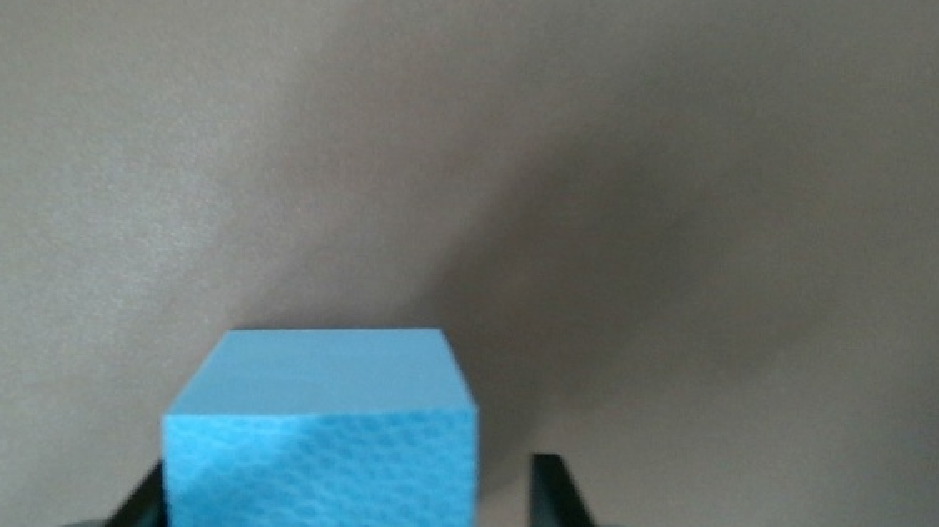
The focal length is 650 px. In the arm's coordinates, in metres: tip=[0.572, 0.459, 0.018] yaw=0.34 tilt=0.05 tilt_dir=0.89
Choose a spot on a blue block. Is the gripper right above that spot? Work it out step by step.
Blue block: pixel (321, 444)
Where the gripper would land: (370, 472)
Offset right in the picture ≈ -0.007 m
Offset up in the picture ≈ 0.024 m
Picture right, in the arm's axes = (cos(yaw), sin(yaw)) = (cos(0.34), sin(0.34)) = (0.943, 0.333)
Picture up, in the arm's axes = (-sin(yaw), cos(yaw)) = (-0.333, 0.943)
Move = offset right · picture right + offset up · picture up = -0.007 · (0.943, 0.333) + 0.024 · (-0.333, 0.943) = (-0.015, 0.020) m
New position = tip + move = (0.572, 0.459) + (-0.015, 0.020) = (0.557, 0.479) m
Length of the move = √((-0.015)² + 0.020²) = 0.025 m
Lined up (within 0.02 m)? 0.025 ≥ 0.02, so no
